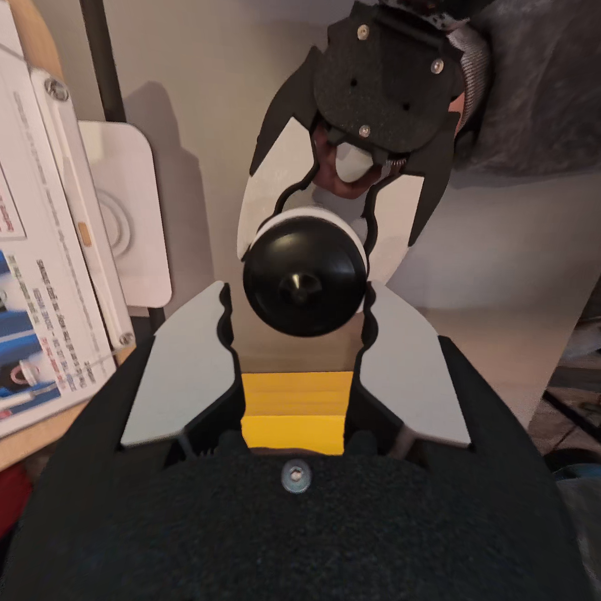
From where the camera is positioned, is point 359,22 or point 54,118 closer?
point 359,22

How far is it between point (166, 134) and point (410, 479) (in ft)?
1.23

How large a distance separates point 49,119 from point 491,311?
48.0cm

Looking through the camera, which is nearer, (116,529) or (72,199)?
(116,529)

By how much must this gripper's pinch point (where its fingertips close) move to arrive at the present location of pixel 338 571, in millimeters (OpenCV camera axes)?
(7, 51, -105)

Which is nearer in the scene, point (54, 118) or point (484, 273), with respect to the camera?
point (54, 118)

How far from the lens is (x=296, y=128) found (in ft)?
0.47

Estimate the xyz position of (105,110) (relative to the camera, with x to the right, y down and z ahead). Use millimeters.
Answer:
(-221, -215, 286)

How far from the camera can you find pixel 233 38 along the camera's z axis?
0.25 meters

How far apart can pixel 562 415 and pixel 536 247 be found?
146.8cm

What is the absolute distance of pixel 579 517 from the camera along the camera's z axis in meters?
0.33

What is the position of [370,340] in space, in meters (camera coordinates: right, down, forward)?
(0.026, 0.015, 0.093)

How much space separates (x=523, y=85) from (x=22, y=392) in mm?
425

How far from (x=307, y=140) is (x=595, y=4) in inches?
7.69

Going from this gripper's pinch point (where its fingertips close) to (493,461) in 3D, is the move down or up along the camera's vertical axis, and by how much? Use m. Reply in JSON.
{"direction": "down", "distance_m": 0.045}

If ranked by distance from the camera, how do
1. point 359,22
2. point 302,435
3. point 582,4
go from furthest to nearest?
point 302,435, point 582,4, point 359,22

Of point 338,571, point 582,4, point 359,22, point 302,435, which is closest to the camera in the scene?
point 338,571

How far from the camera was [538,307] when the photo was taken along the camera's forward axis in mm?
332

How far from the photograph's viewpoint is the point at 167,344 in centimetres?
8.5

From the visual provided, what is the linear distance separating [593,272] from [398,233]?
0.34 meters

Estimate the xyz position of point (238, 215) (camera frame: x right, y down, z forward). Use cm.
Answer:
(-7.8, -10.8, 31.8)

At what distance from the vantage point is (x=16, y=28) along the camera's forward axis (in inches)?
6.41

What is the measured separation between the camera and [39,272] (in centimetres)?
19.1

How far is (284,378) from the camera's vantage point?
38.1 centimetres

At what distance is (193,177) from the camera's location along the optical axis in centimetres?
30.5

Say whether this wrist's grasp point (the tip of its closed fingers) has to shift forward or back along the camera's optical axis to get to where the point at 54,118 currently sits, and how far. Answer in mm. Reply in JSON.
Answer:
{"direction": "forward", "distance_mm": 29}

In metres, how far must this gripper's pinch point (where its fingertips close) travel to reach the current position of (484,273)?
0.30
